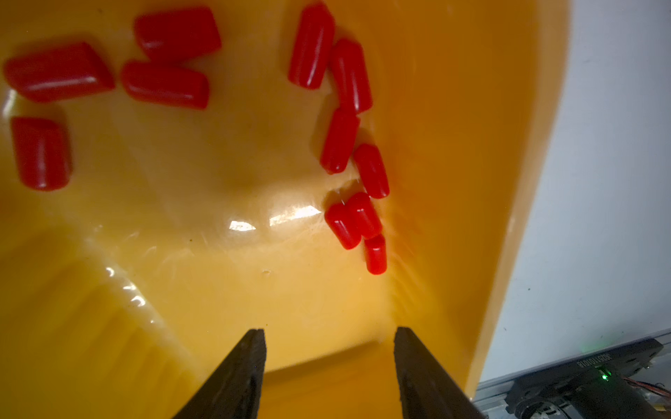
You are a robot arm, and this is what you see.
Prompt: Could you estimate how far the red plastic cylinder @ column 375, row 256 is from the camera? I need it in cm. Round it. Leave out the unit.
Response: 13

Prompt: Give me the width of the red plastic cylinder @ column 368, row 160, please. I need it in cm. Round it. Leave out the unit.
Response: 1

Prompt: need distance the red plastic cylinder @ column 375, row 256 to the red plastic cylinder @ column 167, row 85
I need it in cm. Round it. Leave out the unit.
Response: 12

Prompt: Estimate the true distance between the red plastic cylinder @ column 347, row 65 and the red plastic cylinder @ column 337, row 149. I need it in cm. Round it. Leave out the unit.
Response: 3

